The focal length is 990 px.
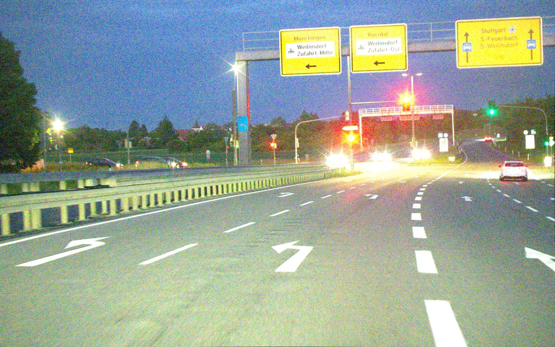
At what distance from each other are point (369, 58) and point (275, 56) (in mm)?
4680

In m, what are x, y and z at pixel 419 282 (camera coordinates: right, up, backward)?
(1.87, -1.45, -12.83)

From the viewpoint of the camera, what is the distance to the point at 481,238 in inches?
817

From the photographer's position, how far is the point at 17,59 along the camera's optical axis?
75.6m

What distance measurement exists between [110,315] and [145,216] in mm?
16814

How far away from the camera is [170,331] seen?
8829 millimetres

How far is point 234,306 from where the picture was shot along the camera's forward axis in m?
10.3

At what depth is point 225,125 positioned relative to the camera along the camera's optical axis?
1944 inches

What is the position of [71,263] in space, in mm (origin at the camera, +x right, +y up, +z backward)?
(-2969, -1345, -14381)

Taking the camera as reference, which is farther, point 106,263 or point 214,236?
point 214,236

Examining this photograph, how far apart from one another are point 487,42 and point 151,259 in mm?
35153

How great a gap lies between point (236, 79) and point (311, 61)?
379 cm

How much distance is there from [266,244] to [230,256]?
2408 millimetres

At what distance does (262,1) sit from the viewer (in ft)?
159

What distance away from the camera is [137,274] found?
1324 cm

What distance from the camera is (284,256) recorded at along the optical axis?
15910mm

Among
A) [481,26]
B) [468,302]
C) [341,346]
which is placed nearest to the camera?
[341,346]

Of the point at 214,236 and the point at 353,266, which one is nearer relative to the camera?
the point at 353,266

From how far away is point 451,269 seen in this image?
14654mm

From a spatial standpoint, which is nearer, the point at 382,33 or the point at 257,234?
the point at 257,234

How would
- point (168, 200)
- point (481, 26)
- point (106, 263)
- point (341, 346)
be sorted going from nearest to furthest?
point (341, 346) < point (106, 263) < point (168, 200) < point (481, 26)

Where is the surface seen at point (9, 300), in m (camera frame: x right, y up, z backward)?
(-2.92, -1.42, -10.85)

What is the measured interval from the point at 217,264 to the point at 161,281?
2.19 m
